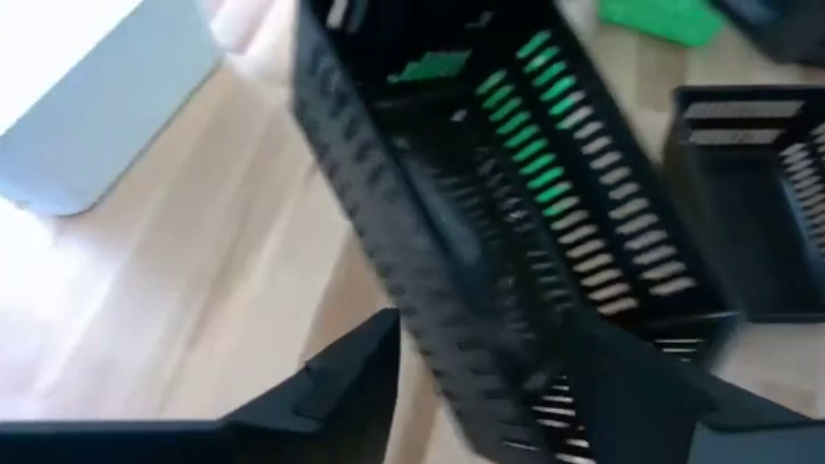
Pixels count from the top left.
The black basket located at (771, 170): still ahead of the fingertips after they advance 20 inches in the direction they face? No.
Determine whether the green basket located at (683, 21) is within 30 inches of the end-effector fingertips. Yes.
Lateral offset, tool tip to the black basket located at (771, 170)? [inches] 9.0 inches to the right.
